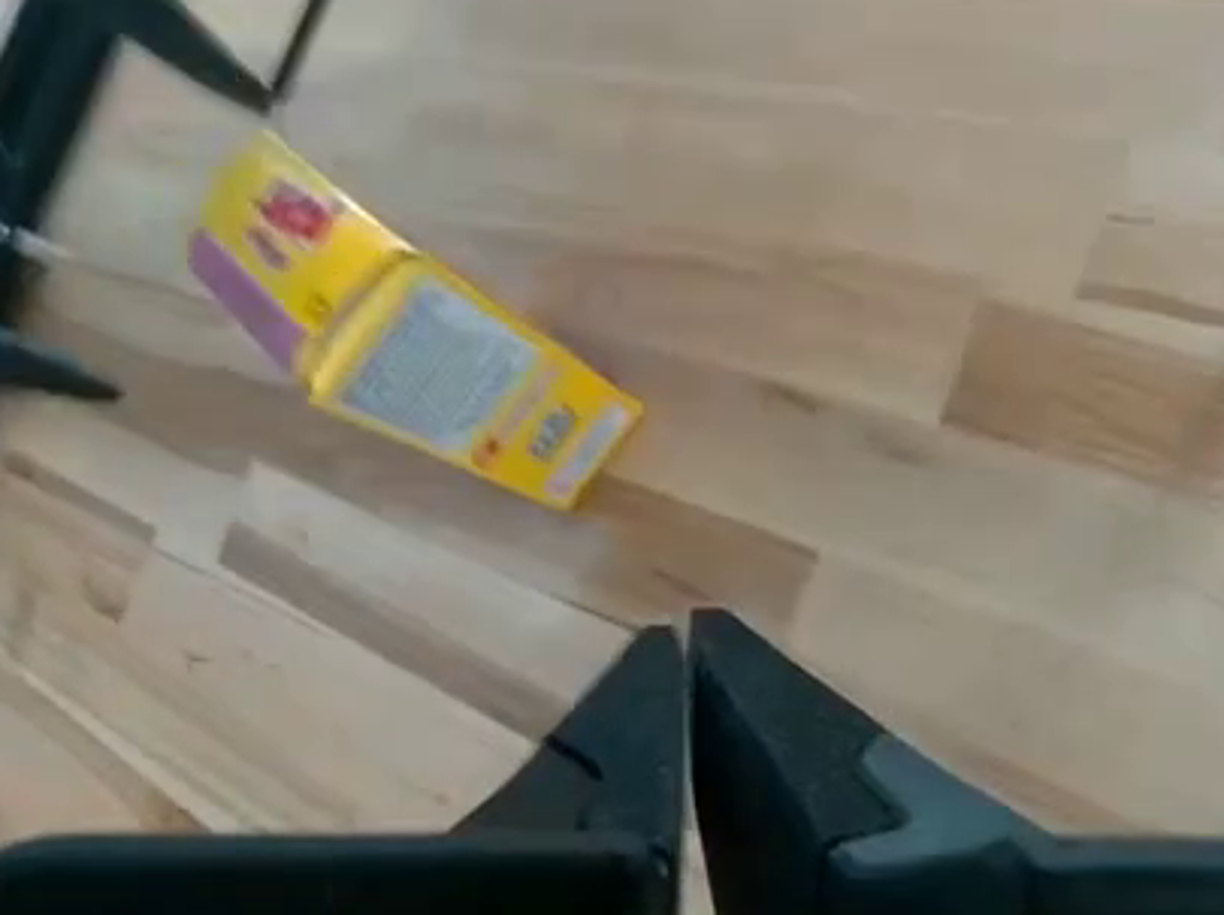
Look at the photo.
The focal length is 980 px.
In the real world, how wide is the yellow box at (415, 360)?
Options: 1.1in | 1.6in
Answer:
1.6in
